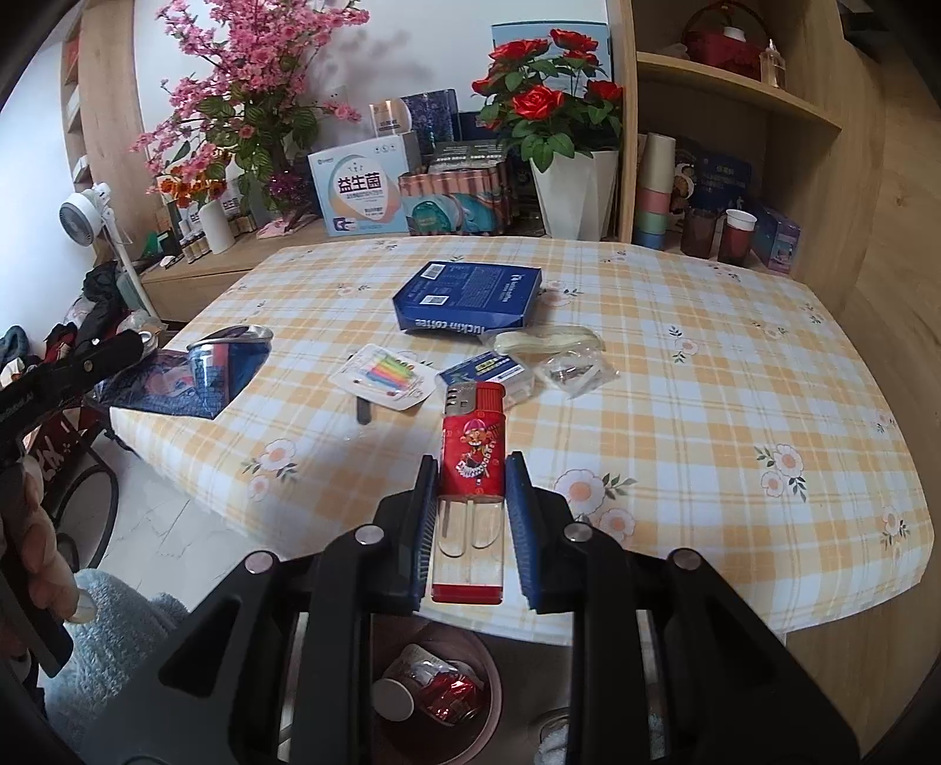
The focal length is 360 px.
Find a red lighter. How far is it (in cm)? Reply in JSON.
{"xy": [472, 471], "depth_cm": 12.2}
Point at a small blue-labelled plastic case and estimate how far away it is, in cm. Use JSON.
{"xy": [489, 371], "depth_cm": 32.1}
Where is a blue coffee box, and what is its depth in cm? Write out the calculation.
Position in the image: (468, 294)
Opposite edges: (393, 296), (536, 299)
Size in the image = √((536 − 393)² + (299 − 296)²) = 143 px
Actual size ≈ 16.0 cm
Depth = focal length × actual size / size in the image = 360 × 16.0 / 143 = 40.3 cm
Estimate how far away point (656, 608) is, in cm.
6.0
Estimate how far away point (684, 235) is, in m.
0.594
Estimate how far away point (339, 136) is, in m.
0.921
